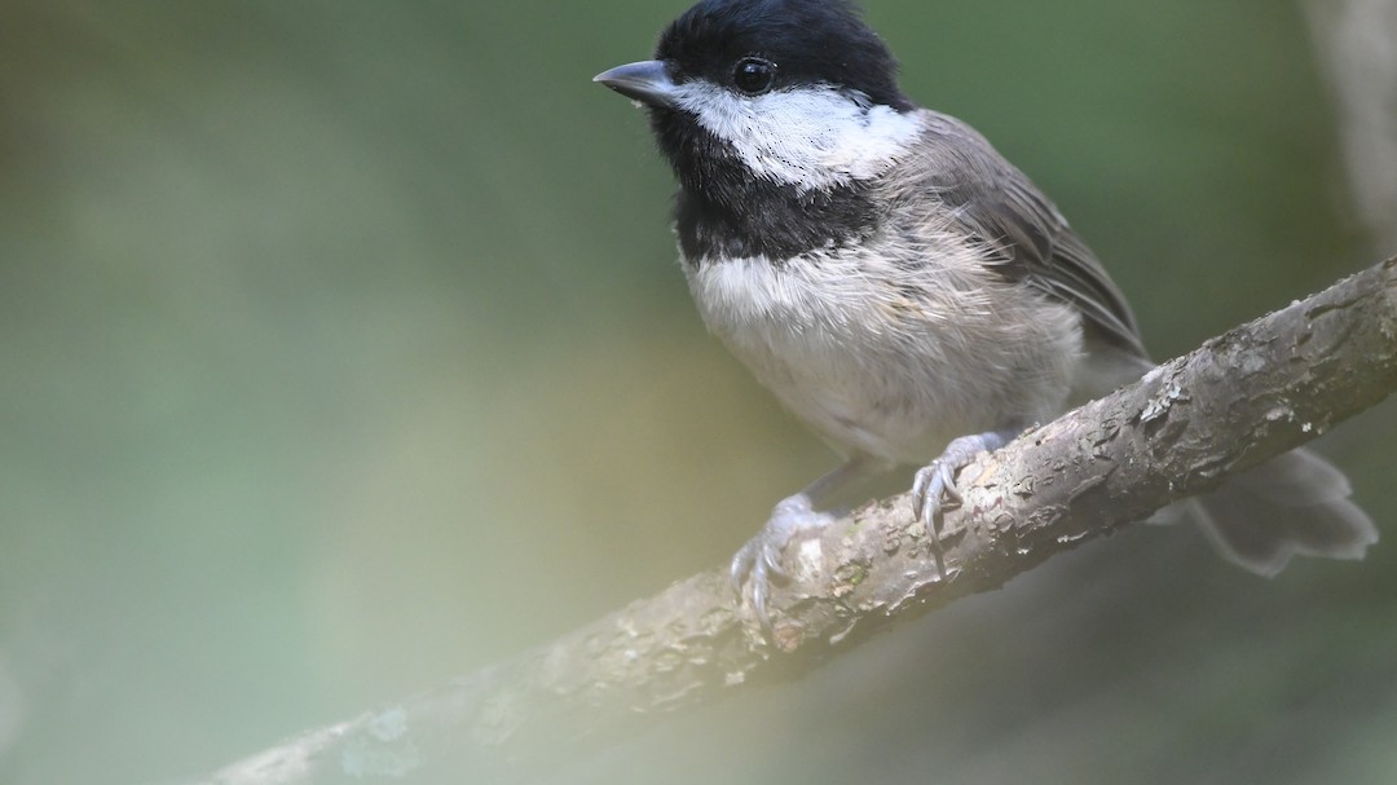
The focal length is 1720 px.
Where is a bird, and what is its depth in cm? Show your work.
Position in the image: (899, 277)
Opposite edges: (651, 60), (1272, 574)
Span in the image = sqrt((1272 - 651)^2 + (574 - 60)^2) = 806 px
Physical span: about 10.7 cm
Distance from the camera = focal length * physical span / span in the image = 1720 * 10.7 / 806 = 22.8 cm
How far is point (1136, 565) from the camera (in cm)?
25.0
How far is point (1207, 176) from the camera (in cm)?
17.1
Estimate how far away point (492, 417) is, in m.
0.154
